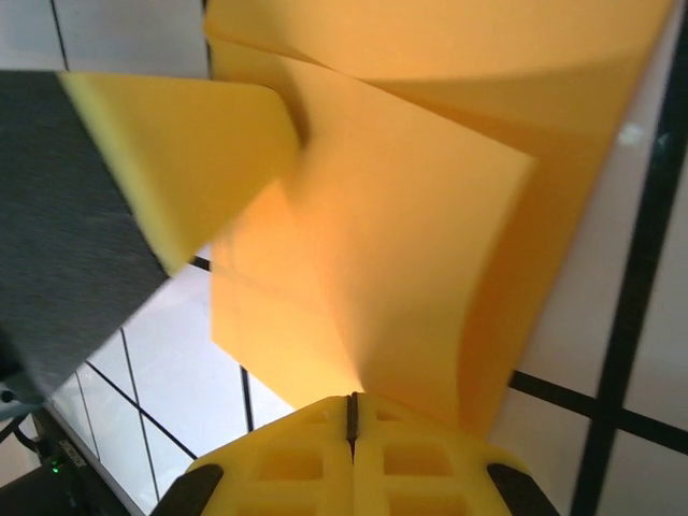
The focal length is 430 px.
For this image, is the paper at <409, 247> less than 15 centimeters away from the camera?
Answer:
yes
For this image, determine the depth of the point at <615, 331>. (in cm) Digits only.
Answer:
6
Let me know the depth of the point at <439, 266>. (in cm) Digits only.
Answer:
8
